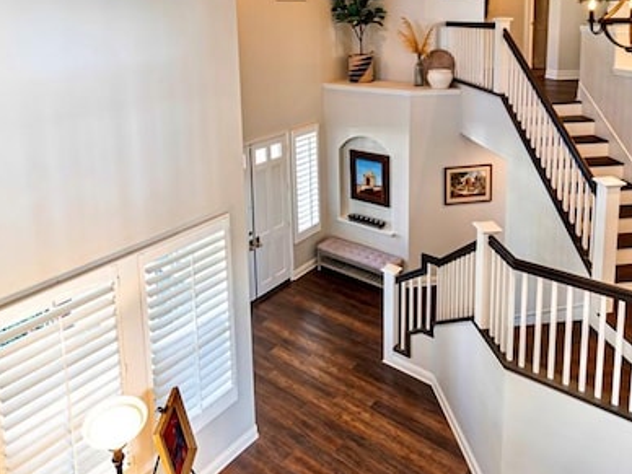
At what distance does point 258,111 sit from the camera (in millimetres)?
8408

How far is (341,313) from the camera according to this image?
8.48 meters

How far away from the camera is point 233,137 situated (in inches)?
195

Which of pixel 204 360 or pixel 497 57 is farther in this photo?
pixel 497 57

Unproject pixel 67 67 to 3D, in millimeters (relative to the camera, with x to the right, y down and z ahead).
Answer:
(-1328, -905, 3561)

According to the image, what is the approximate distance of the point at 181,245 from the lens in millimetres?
4456

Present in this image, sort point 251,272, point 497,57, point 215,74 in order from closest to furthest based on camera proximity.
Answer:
point 215,74 → point 497,57 → point 251,272

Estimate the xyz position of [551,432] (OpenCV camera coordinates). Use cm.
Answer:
(153, 127, 441)

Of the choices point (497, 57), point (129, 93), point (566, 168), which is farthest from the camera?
point (497, 57)

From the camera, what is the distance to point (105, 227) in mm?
3895

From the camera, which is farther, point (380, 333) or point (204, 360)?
point (380, 333)

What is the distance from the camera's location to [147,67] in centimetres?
410

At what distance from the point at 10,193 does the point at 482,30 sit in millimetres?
5992

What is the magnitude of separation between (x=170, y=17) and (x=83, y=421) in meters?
2.52

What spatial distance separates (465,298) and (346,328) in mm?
2540

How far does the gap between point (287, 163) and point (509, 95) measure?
3193 mm

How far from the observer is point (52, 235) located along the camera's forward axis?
3.57 m

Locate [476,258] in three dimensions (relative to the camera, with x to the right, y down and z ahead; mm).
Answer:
(1249, 166, 5290)

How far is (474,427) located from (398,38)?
19.3 ft

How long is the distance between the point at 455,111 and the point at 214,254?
4.99 meters

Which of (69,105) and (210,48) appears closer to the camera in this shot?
(69,105)

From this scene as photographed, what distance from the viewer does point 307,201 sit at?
9595 millimetres

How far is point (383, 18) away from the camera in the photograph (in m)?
9.47
